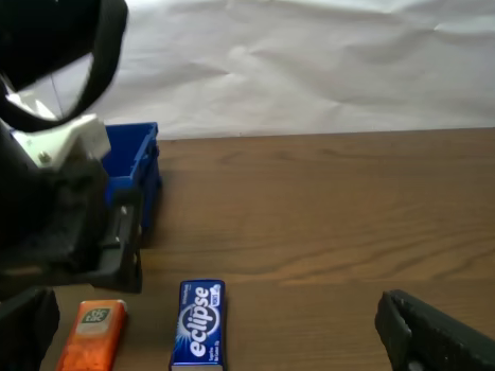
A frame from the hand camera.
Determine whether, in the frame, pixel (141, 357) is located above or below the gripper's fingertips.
below
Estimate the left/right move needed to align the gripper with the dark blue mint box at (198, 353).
left 16 millimeters
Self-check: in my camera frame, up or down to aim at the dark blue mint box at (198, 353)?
down
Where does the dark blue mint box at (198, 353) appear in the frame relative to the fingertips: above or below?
below
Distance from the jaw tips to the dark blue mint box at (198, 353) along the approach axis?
83 millimeters
